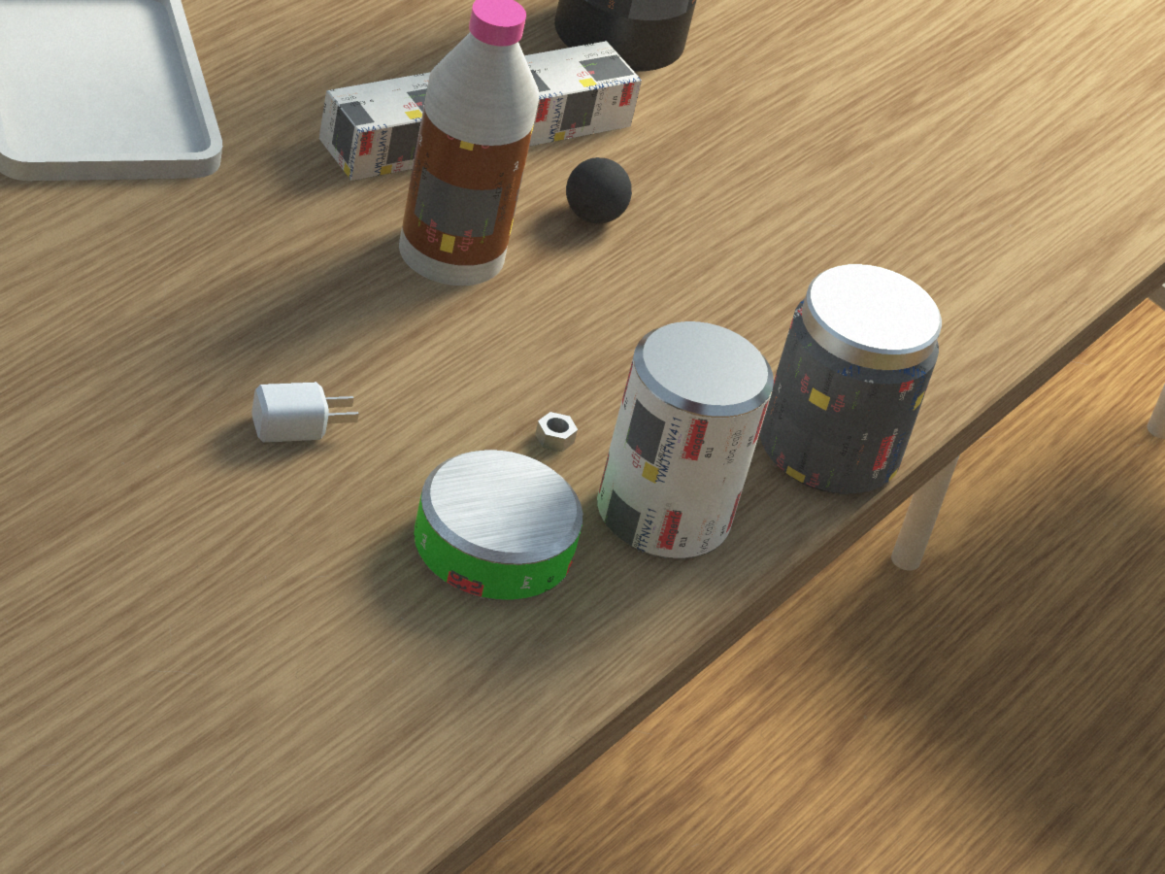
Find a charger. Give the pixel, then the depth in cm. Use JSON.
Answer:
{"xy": [296, 412], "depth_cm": 154.0}

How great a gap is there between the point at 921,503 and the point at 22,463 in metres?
1.307

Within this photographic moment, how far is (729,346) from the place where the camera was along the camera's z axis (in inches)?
59.42

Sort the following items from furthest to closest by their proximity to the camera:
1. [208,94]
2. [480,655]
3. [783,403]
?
1. [208,94]
2. [783,403]
3. [480,655]

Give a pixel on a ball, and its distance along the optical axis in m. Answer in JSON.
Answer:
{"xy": [598, 190], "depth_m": 1.724}

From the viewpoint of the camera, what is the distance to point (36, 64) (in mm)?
1762

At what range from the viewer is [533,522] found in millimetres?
1492

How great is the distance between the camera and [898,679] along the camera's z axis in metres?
2.605

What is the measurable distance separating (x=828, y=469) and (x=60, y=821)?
1.577ft

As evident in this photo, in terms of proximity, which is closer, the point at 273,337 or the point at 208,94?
the point at 273,337

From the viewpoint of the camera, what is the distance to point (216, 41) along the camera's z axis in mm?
1821

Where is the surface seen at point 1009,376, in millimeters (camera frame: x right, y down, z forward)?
(253, -36, 1715)

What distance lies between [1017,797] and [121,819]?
1.329m

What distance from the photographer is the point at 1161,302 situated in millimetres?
2353

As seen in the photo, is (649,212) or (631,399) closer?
(631,399)

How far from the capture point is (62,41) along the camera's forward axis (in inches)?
70.28

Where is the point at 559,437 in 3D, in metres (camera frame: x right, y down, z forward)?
(-0.012, 0.000, 1.584)

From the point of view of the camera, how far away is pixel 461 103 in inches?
63.17

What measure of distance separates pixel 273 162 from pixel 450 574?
0.364 metres
